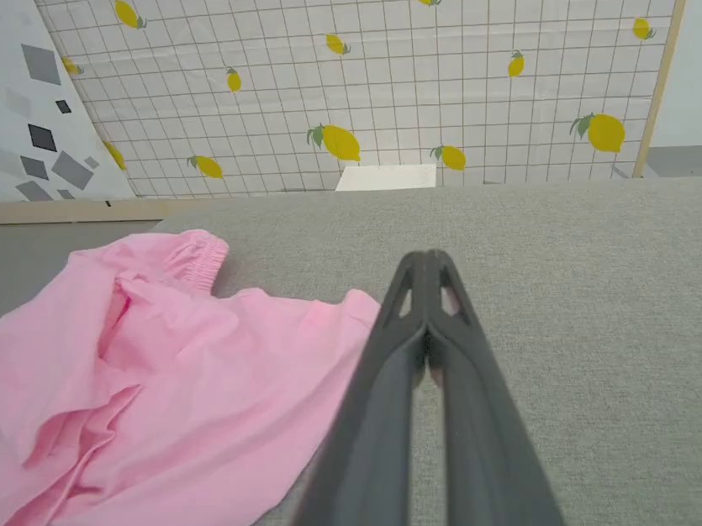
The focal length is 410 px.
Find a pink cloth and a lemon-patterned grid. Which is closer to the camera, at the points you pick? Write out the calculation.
Pink cloth: at (155, 391), depth ≈ 22.2 cm
Lemon-patterned grid: at (450, 49), depth ≈ 80.3 cm
Depths: 22.2 < 80.3
Closer: pink cloth
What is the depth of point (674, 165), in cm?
107.8
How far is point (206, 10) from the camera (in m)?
0.784
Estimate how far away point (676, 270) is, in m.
0.299
